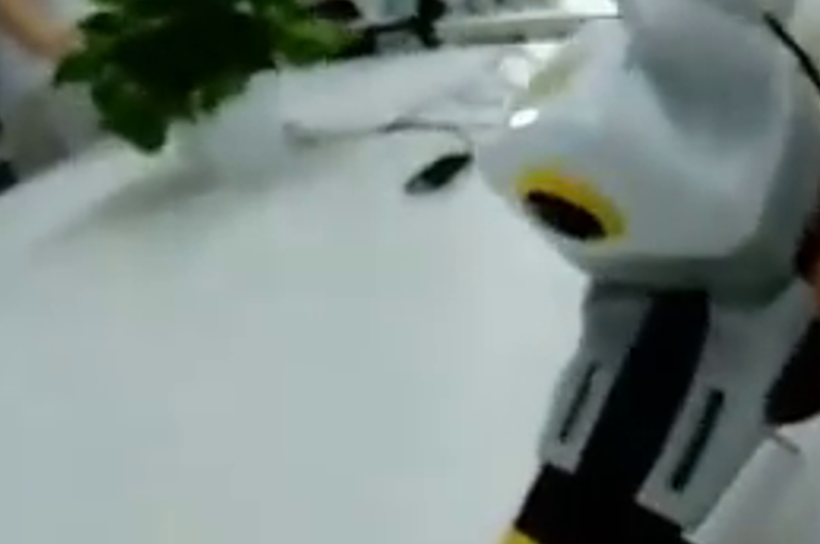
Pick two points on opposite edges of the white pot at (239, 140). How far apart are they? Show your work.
True size ≈ 12.1 cm
Edges: (199, 166), (280, 111)
Size in pixels = sqrt((280 - 199)^2 + (166 - 111)^2) = 98 px
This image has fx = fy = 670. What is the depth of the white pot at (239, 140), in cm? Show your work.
Depth = focal length * true size / size in pixels = 670 * 12.1 / 98 = 82.7 cm
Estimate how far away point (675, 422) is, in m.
0.156
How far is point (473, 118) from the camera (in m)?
0.913
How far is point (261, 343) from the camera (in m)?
0.426
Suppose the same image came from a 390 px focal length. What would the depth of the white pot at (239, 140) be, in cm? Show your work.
Depth = focal length * true size / size in pixels = 390 * 12.1 / 98 = 48.2 cm
